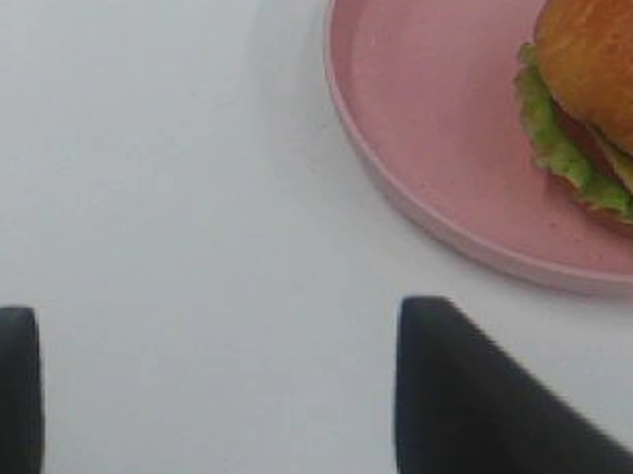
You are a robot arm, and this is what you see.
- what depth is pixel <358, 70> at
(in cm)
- 43.1 cm
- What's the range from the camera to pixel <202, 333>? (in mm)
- 382 mm
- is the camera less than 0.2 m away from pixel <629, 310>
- No
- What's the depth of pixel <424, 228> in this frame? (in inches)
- 15.9 in
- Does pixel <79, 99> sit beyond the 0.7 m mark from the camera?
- No
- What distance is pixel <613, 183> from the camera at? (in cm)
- 37.6 cm
